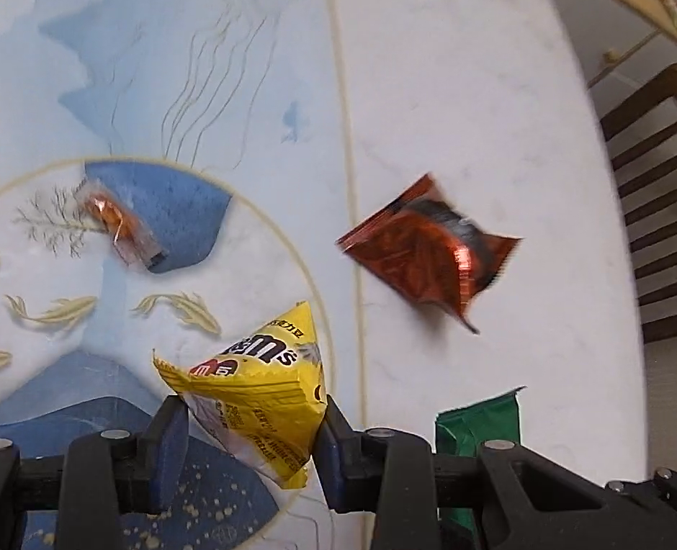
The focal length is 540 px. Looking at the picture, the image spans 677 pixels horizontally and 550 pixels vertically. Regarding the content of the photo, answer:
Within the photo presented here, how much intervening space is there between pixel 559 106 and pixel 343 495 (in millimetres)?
520

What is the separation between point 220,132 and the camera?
0.342m

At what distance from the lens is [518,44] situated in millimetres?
521

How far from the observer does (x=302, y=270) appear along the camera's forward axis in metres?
0.337

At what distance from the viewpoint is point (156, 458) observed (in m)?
0.098

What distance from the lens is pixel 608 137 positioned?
93.4cm

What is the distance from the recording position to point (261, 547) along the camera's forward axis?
0.906 feet

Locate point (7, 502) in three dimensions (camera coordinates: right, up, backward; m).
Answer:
(-0.055, -0.039, -0.073)

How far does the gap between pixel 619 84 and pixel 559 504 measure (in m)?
1.018

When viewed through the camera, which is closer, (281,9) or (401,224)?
(401,224)

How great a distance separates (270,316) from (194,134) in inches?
5.05

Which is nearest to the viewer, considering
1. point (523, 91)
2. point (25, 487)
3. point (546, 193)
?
point (25, 487)

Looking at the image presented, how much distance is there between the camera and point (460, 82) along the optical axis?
0.456 metres

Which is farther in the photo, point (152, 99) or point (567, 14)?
point (567, 14)

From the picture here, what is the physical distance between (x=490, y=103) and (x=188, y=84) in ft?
0.894

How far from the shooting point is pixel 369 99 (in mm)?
405

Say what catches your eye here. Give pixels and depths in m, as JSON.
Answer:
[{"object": "yellow bag", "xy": [254, 377], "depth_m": 0.133}, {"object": "table", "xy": [434, 39], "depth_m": 0.463}, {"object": "small orange sweet", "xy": [121, 226], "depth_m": 0.284}]

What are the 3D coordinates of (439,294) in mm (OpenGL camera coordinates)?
(63, -12, -330)
